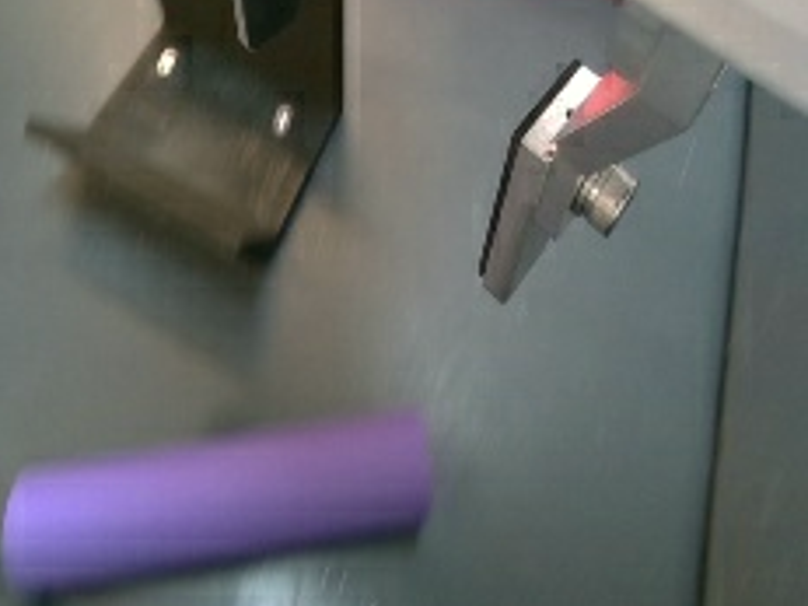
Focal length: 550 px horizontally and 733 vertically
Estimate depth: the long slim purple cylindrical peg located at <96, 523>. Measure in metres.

The long slim purple cylindrical peg located at <96, 523> sits about 0.189 m away.

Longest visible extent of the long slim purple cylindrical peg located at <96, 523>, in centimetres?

That's around 15.0 cm.

